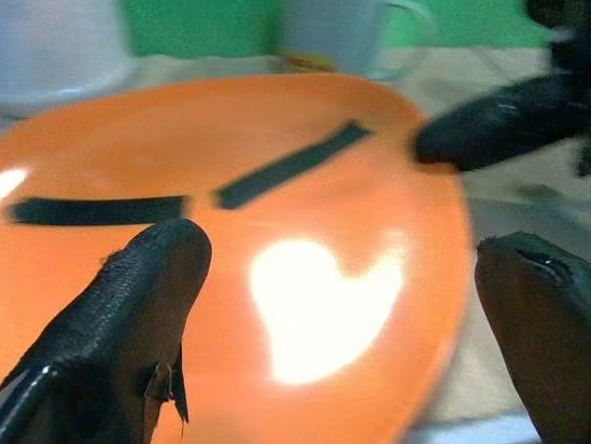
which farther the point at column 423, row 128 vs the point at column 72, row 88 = point at column 72, row 88
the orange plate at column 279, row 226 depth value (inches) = 8
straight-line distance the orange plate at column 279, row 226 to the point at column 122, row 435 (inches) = 6
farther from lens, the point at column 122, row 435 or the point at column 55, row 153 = point at column 55, row 153
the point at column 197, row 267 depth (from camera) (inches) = 4
